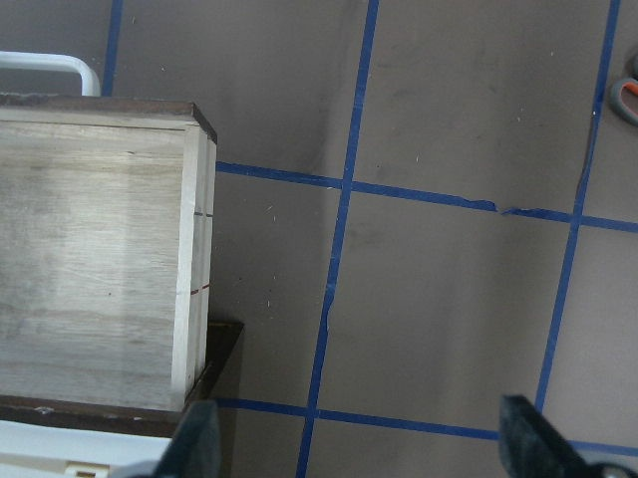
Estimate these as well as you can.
So how far away from us is point (191, 369) in this picture? Use centimetres. around 31.2 centimetres
distance from camera to point (211, 208)? Use centimetres. around 34.9 centimetres
How much more remote from the camera is point (63, 142) than point (514, 400)? Use centimetres. around 18.2 centimetres
Need to know the nearer one: point (10, 179) or point (329, 255). point (10, 179)
What's the length of the vector from point (514, 400) to point (211, 208)? Use centimetres. around 26.3 centimetres
Looking at this photo, what's the depth of point (374, 411)? Use centimetres. around 48.4 centimetres
